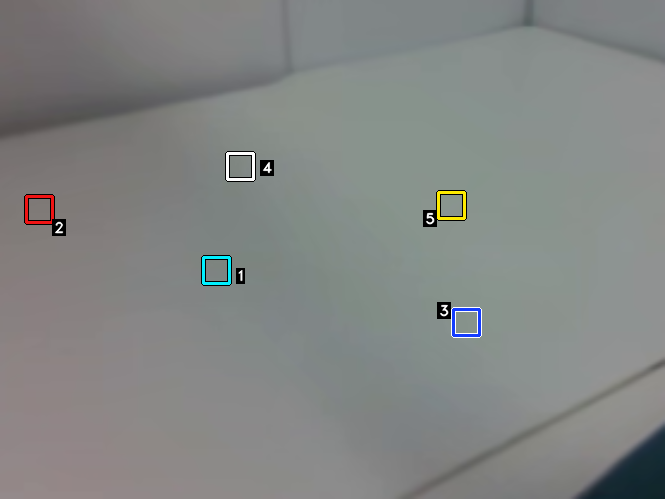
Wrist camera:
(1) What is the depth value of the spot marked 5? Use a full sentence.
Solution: The depth at the spot marked 5 is 59.6 cm.
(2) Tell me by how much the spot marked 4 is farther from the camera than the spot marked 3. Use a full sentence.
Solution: How much farther the spot marked 4 is than the spot marked 3 from the camera: 20.8 cm.
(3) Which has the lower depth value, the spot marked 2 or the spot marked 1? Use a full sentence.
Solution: Of the spot marked 1 and the spot marked 2, the one nearer the lens is the spot marked 1.
